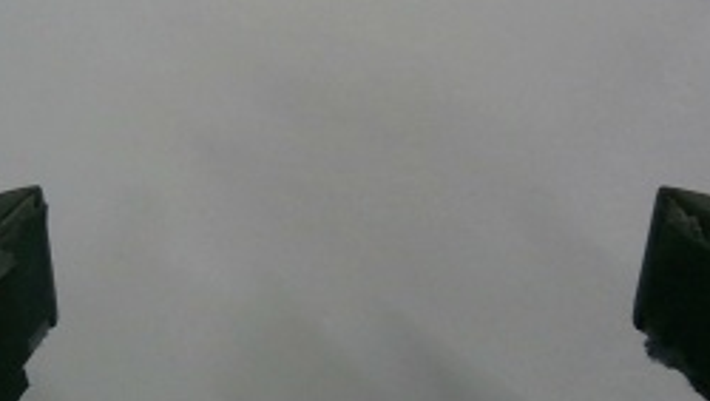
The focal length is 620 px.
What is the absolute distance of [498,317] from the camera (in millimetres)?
146

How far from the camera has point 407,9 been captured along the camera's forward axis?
199mm

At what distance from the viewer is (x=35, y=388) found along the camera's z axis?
127mm

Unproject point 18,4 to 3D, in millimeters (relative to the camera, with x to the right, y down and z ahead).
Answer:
(-109, -64, 187)

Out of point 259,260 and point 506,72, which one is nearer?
point 259,260

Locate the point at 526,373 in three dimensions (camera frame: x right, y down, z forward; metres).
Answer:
(0.037, 0.037, 0.140)

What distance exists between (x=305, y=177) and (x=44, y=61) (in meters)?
0.09

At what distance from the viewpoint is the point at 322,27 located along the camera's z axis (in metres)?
0.19

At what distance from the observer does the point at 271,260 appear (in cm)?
14.8

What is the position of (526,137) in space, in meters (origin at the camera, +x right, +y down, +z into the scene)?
(0.047, -0.017, 0.175)

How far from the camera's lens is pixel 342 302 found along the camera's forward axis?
14.4cm

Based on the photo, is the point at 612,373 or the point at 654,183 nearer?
the point at 612,373

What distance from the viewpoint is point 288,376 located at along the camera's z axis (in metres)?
0.13

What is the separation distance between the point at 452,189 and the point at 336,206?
31 mm

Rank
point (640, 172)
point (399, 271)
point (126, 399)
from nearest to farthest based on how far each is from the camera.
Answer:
1. point (126, 399)
2. point (399, 271)
3. point (640, 172)

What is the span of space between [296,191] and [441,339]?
0.166 feet

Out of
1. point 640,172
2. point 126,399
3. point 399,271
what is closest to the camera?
point 126,399

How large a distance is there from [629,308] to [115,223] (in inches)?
4.88

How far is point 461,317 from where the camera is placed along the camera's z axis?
0.15 metres

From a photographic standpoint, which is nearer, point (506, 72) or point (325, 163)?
point (325, 163)

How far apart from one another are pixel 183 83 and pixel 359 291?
8.1 cm

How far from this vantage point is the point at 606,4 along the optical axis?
206 millimetres
